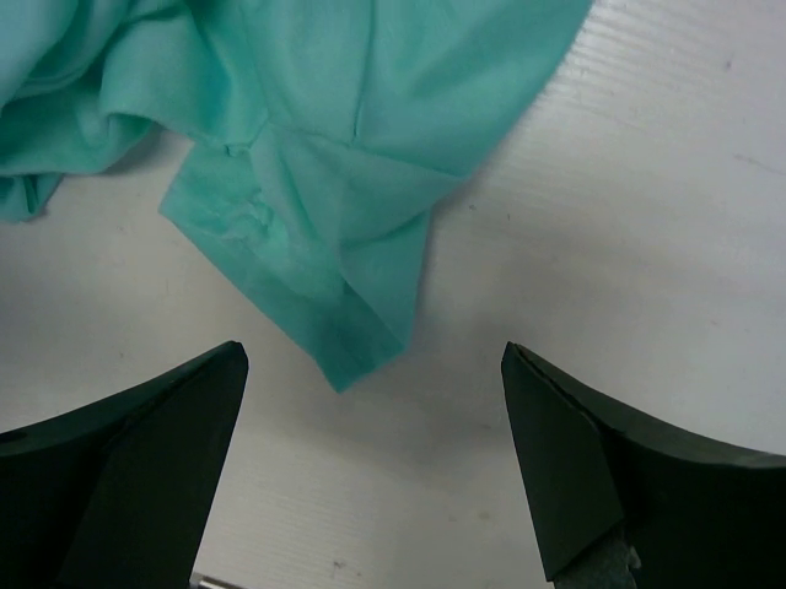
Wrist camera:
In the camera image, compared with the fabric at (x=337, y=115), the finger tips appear lower.
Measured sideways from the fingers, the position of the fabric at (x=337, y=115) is 0.9 centimeters to the left.
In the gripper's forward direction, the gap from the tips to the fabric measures 4.0 centimeters.
